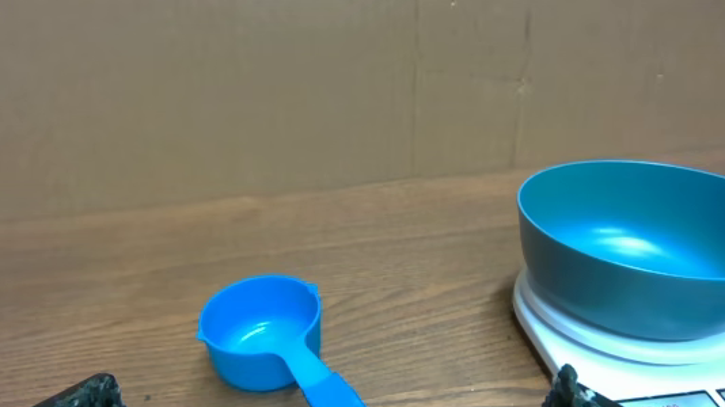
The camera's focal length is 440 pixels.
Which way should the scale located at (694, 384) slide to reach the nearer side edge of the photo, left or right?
Right
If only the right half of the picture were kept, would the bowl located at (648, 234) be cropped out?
No
